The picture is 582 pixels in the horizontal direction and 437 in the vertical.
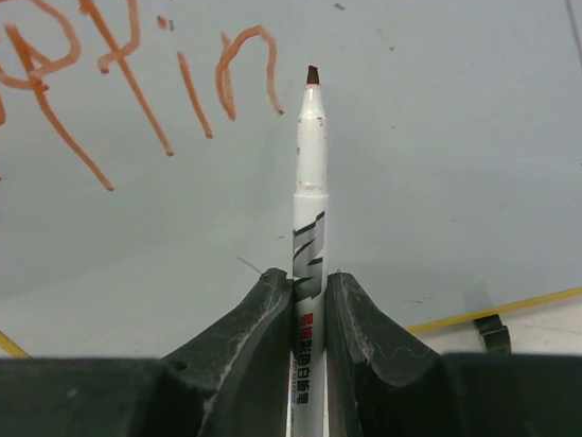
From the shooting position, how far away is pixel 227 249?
183 mm

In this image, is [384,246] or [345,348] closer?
[345,348]

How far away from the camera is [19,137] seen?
5.51 inches

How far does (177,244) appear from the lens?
178 millimetres

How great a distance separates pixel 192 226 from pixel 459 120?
0.102 meters

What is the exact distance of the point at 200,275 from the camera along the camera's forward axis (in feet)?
0.628

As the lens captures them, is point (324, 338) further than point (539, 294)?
No

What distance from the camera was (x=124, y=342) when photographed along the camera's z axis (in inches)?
8.53

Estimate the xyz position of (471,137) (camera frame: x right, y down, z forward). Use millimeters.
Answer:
(64, -29, 159)

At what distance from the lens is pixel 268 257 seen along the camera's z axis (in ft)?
0.620

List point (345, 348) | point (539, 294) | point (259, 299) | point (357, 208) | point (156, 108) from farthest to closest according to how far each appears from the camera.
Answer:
point (539, 294) > point (357, 208) > point (156, 108) > point (259, 299) > point (345, 348)

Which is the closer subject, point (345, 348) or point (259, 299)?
point (345, 348)

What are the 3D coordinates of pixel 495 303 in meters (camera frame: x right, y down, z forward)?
(0.107, 0.045, 0.235)

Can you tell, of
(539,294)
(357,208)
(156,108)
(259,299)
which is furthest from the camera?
(539,294)

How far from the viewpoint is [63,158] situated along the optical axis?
147 mm

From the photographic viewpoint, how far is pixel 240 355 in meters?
0.077

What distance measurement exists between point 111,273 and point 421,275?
133mm

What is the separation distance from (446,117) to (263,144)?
0.204ft

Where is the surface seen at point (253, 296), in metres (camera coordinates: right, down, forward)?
(-0.009, 0.019, 0.115)

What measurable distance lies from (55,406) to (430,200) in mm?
164

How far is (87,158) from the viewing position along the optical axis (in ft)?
0.484

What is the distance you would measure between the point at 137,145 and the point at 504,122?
0.404 ft

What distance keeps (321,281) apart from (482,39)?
8.7 cm
